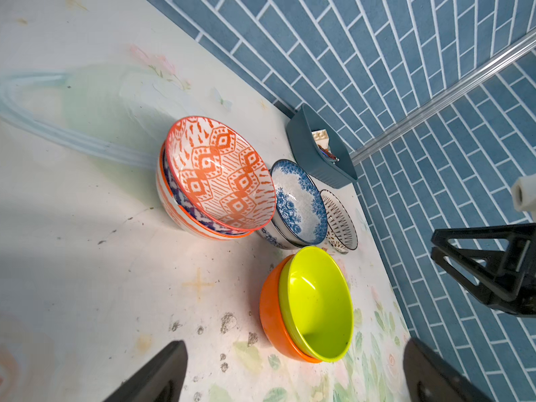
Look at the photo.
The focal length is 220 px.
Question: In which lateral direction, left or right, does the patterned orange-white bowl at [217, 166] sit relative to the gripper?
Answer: The lateral correction needed for the patterned orange-white bowl at [217, 166] is to the left.

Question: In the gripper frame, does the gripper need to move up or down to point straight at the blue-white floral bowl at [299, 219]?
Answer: In gripper coordinates, the vertical direction toward the blue-white floral bowl at [299, 219] is down.

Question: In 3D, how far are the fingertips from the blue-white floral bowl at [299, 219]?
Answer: The Euclidean distance from the gripper fingertips to the blue-white floral bowl at [299, 219] is 24.4cm.

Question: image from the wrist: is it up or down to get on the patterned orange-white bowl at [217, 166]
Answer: In the wrist camera frame, the gripper points at the patterned orange-white bowl at [217, 166] by going up.

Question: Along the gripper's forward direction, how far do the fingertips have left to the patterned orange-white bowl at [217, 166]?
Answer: Counting only the direction the gripper points, the patterned orange-white bowl at [217, 166] is ahead of the jaw tips by 19.4cm.

